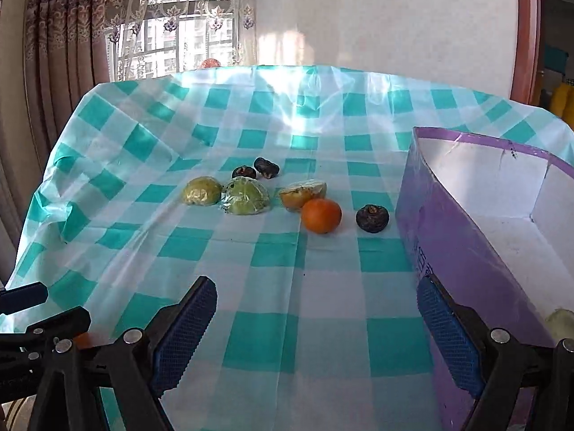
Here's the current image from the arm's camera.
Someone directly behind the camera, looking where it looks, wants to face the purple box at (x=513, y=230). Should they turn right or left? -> right
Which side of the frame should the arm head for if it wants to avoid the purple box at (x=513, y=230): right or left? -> left
